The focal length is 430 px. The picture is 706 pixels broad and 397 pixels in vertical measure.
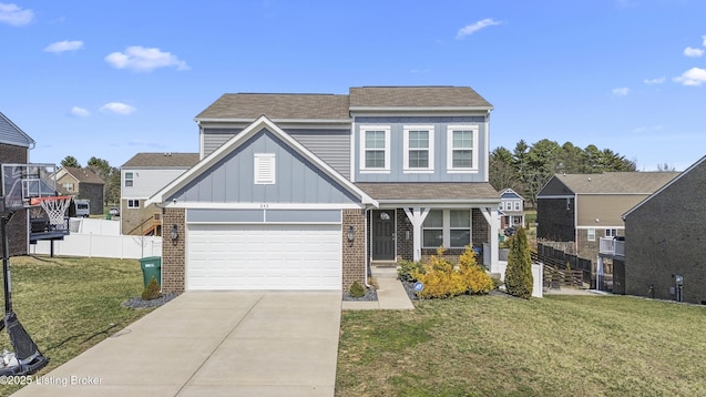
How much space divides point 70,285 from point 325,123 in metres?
11.4

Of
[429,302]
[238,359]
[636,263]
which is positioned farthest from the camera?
[636,263]

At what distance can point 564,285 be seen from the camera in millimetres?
27705

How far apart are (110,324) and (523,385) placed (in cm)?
924

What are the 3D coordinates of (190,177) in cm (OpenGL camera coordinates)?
(-504, 64, -1328)

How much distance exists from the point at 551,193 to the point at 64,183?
2508 inches

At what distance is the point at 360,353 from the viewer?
8321 mm

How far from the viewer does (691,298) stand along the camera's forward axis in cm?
2257

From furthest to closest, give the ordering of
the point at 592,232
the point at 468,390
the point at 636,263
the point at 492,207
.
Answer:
the point at 592,232 > the point at 636,263 > the point at 492,207 > the point at 468,390

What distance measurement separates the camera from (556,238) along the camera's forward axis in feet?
139

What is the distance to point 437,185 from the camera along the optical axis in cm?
1764

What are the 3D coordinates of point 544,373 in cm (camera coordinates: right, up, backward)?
(336, -305, -752)

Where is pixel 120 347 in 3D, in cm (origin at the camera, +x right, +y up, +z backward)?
(-469, -300, -864)

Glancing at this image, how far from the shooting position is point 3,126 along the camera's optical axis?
69.2 ft

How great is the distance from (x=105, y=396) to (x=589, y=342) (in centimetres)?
946

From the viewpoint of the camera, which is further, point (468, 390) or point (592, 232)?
point (592, 232)

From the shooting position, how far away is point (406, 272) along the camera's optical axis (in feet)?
50.5

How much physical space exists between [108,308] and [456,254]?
12.6 m

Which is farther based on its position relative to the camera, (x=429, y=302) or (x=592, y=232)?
(x=592, y=232)

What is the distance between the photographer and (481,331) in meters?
9.79

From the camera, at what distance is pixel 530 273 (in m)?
13.7

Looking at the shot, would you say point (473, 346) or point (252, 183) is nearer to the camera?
point (473, 346)

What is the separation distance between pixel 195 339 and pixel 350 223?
19.4ft
